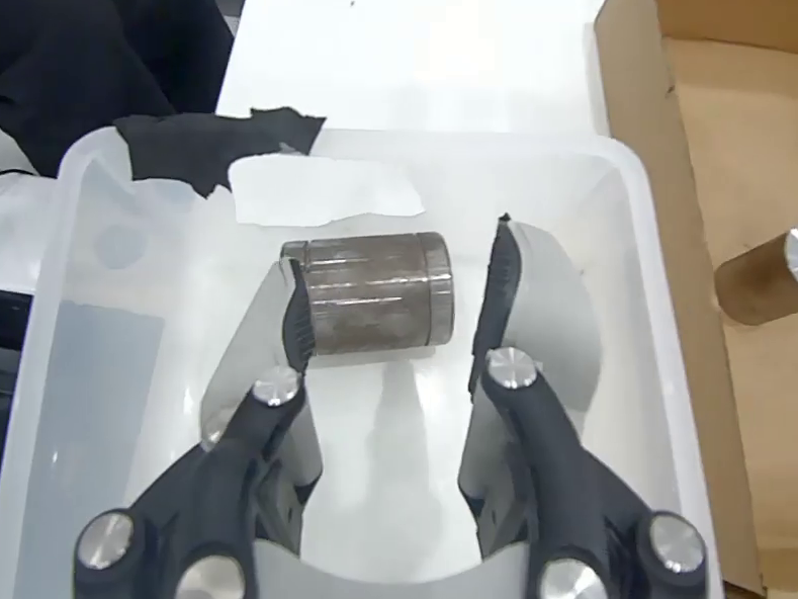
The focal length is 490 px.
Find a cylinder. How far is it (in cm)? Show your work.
Location: (377, 293)
Opposite edges: (364, 237), (373, 350)
Size in the image = sqrt((373 - 364)**2 + (350 - 237)**2) = 113 px
Real size ~ 4.6 cm
Depth = focal length * real size / size in the image = 490 * 4.6 / 113 = 19.9 cm
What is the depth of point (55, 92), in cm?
46.2
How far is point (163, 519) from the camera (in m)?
0.07
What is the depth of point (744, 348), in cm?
24.5
